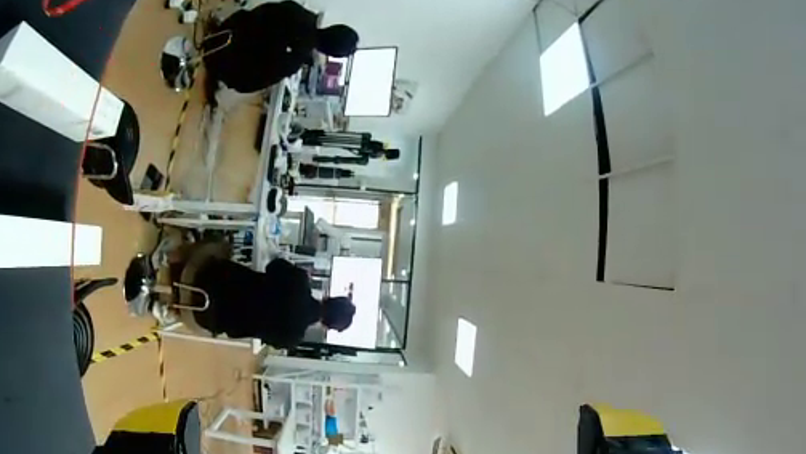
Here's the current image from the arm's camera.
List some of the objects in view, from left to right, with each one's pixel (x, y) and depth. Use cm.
white shelf: [308, 397]; 431.8 cm
computer monitor: [372, 71]; 225.2 cm

